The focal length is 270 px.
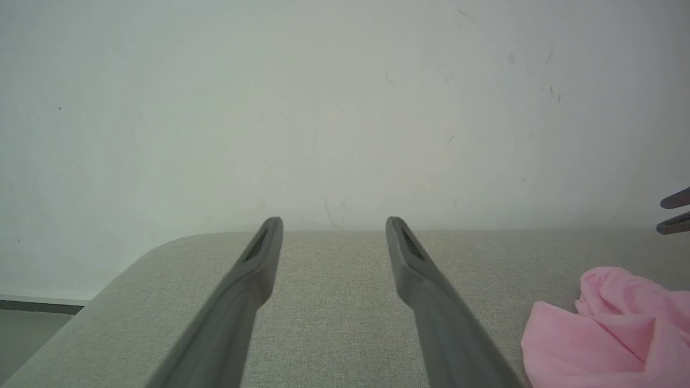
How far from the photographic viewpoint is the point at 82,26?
423mm

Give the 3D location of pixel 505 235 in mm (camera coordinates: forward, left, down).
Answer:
(363, -226, 69)

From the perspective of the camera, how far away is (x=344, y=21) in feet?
1.354

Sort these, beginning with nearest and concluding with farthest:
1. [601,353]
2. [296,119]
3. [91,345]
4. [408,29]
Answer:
[601,353]
[91,345]
[408,29]
[296,119]

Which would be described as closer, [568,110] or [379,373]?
[379,373]

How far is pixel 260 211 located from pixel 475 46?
1.683 ft

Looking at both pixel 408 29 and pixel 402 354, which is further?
pixel 408 29

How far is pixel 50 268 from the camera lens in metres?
0.696

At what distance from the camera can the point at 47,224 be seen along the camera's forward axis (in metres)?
0.619

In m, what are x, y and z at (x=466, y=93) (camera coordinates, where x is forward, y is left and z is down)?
(0.453, -0.213, -0.161)

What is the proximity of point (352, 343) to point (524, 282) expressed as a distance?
193mm

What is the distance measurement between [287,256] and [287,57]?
321mm

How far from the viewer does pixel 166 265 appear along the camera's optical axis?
38.0cm

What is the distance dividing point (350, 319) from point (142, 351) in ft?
0.668

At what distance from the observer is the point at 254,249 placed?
89 mm

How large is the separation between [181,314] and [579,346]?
1.237 feet

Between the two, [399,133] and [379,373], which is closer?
[379,373]

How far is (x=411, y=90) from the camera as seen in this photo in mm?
455

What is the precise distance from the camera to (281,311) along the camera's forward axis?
0.903 ft

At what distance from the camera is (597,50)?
41.1 centimetres

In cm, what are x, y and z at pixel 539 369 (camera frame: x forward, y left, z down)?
(19.1, -14.8, 13.9)

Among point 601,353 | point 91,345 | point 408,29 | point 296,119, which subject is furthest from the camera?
point 296,119

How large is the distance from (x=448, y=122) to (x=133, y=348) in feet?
1.755
